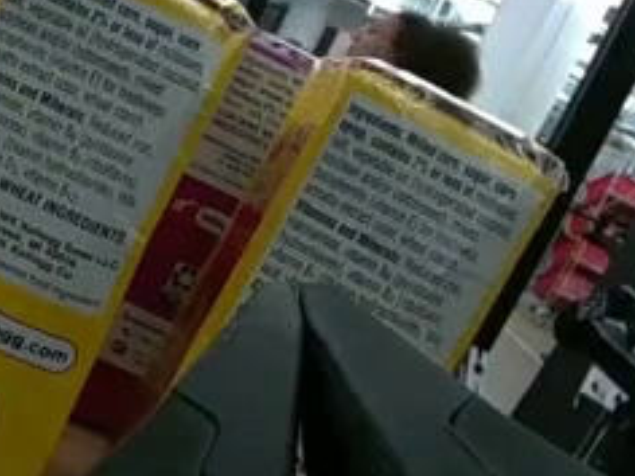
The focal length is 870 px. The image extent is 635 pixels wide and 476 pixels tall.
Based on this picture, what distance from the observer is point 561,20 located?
205.30 inches

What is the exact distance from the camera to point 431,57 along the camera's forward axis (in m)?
2.089

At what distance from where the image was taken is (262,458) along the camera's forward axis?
0.212 ft

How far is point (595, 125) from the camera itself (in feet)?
2.612

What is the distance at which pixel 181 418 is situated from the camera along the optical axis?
70 mm

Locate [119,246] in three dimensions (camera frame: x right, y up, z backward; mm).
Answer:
(-56, -2, -241)

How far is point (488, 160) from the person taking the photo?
24.5 cm

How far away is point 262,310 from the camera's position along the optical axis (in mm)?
96

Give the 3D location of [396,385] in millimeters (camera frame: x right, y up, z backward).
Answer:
(7, -13, -79)

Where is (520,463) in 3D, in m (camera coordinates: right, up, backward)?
(0.014, -0.016, -0.066)

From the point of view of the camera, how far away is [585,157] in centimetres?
80.2

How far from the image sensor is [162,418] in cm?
7.0
